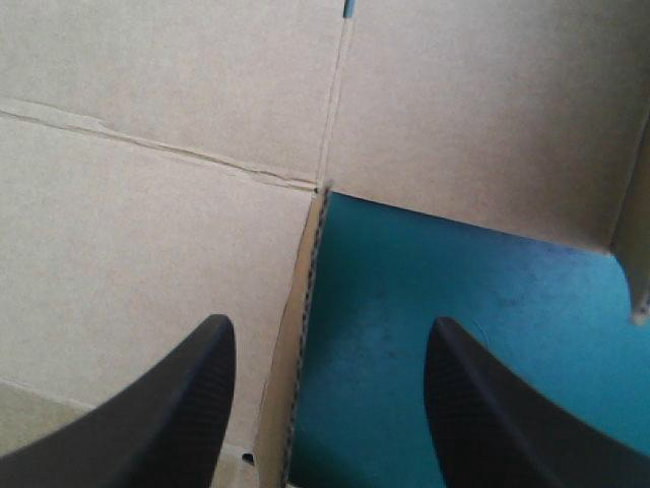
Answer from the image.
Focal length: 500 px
Relative to where the gripper currently aims, the box seen at [175, 131] lies 2.3 inches to the left and 1.4 inches up.
Measured from the camera, the box seen at [175, 131] is 7.7 inches away.
